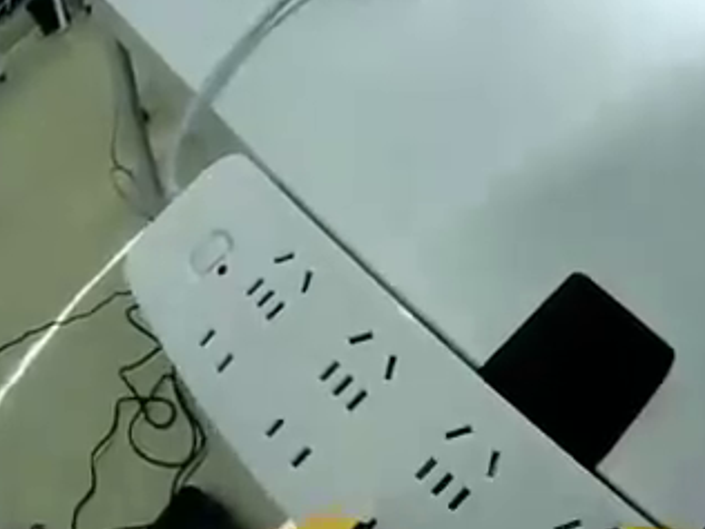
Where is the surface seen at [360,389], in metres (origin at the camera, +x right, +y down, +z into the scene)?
(0.002, 0.037, 0.138)

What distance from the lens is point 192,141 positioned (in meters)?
0.23

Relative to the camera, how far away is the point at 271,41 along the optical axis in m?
0.27

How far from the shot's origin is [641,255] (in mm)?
156

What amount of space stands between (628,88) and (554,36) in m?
0.06

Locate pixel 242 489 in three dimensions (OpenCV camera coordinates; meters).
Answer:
(-0.247, 0.438, 0.860)

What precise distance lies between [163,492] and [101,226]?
0.81 meters

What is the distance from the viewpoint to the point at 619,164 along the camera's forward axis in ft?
0.59

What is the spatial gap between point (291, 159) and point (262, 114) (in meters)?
0.04

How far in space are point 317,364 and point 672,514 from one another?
0.13 m

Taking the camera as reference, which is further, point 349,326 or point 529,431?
point 349,326

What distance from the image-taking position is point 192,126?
23.5 cm

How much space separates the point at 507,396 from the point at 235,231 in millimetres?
116

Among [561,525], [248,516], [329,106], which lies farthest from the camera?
[248,516]

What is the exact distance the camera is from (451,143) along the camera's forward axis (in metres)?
0.20

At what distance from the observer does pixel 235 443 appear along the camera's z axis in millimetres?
141

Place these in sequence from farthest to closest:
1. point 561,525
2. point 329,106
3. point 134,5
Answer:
point 134,5
point 329,106
point 561,525

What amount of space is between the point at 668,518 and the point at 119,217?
1.48 meters

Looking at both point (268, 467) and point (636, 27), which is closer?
point (268, 467)

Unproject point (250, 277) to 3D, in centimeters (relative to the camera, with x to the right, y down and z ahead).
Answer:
(-3.7, 0.4, 16.6)

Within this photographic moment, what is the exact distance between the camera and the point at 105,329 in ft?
3.65

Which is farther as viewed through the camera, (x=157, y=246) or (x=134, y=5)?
(x=134, y=5)

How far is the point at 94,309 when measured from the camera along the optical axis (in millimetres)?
1155
